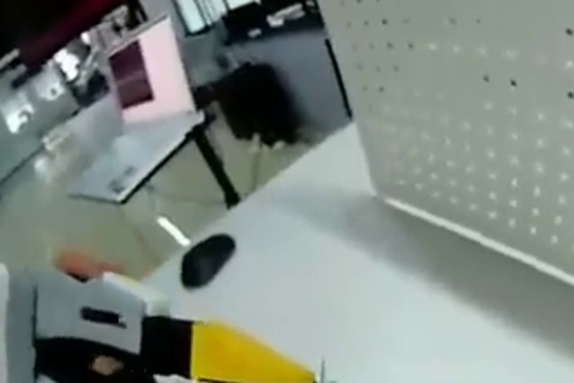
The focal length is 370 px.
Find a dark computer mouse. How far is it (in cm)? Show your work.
Pixel: (206, 258)
Edges: (182, 283), (229, 236)
Size in the image = √((229 - 182)² + (283 - 236)²) = 66 px
Real size ≈ 9.9 cm
Distance = focal length · real size / size in the image = 370 · 9.9 / 66 = 55.5 cm
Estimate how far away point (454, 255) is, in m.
0.412
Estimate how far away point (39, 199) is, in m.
3.451
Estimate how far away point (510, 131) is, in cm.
29.0
